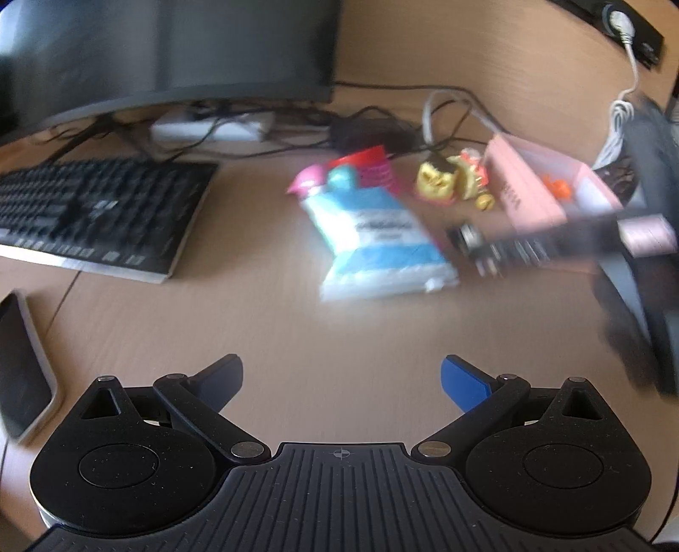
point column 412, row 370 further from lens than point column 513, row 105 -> nope
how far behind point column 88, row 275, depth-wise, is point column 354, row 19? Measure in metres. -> 0.096
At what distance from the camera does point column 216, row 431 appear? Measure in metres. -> 0.066
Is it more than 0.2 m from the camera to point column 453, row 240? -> yep
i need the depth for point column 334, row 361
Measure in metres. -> 0.207
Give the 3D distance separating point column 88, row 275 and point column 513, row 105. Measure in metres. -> 0.583
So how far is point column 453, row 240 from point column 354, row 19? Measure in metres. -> 0.323
